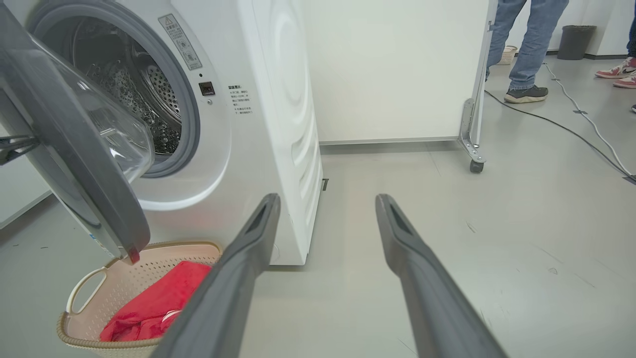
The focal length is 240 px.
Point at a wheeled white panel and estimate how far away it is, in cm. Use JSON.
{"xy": [397, 74], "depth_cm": 85.5}
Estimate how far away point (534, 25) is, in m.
1.211
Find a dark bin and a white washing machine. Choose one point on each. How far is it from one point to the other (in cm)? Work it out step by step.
Dark bin: pixel (576, 42), depth ≈ 186.3 cm
White washing machine: pixel (268, 125), depth ≈ 40.3 cm
Offset across the image ≈ 248.4 cm
Depth offset = 186.3 - 40.3 = 146.0 cm
Straight-line distance = sqrt(offset across the image^2 + depth offset^2) = sqrt(248.4^2 + 146.0^2) = 288.1 cm
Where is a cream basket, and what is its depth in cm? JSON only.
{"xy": [170, 248], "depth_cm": 55.4}
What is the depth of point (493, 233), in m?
0.642
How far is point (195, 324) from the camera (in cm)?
5.8
